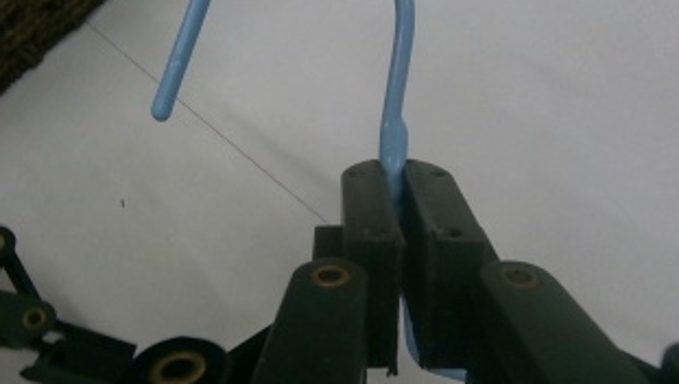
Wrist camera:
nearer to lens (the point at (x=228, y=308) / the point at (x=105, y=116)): the point at (x=228, y=308)
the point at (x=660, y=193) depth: 16.7 cm
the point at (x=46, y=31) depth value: 22.1 cm
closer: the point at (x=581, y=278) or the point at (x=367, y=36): the point at (x=581, y=278)
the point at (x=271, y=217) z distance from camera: 18.5 cm
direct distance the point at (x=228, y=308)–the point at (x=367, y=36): 12.9 cm
